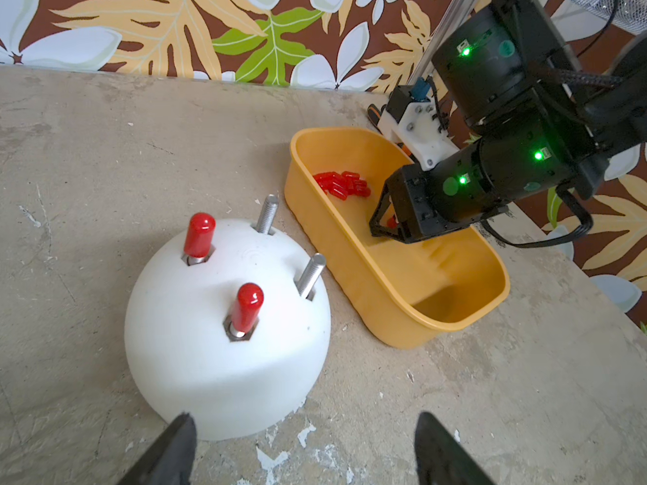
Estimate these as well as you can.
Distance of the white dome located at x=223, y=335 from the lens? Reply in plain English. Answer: Looking through the camera, the white dome located at x=223, y=335 is about 14.1 cm away.
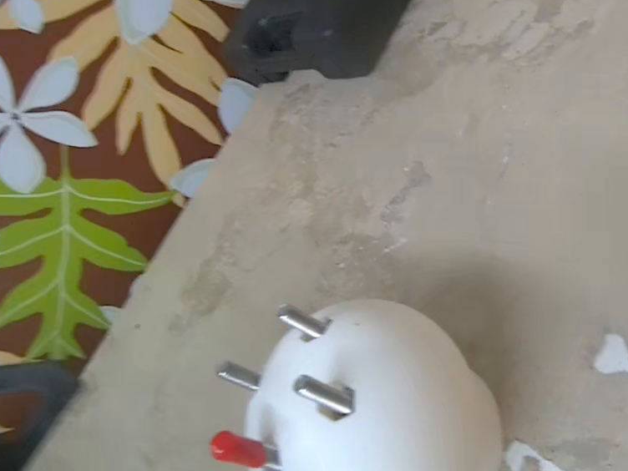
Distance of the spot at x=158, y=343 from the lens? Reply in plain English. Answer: Looking through the camera, the spot at x=158, y=343 is about 61.8 cm away.
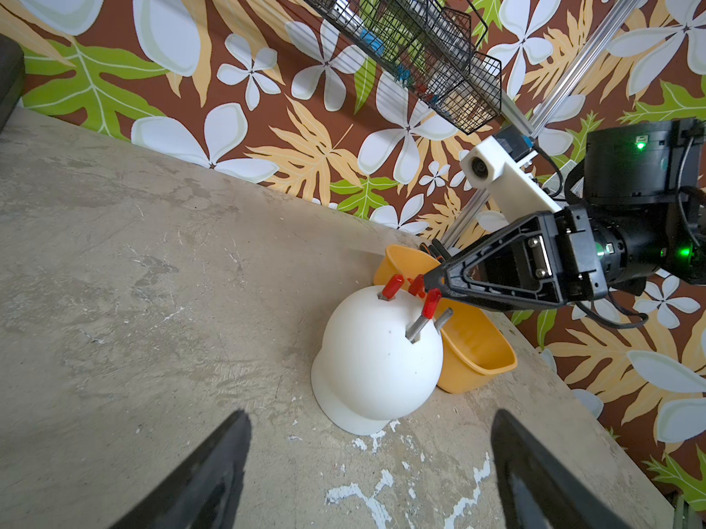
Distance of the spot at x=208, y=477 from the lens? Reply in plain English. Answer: Looking through the camera, the spot at x=208, y=477 is about 7.4 cm away.
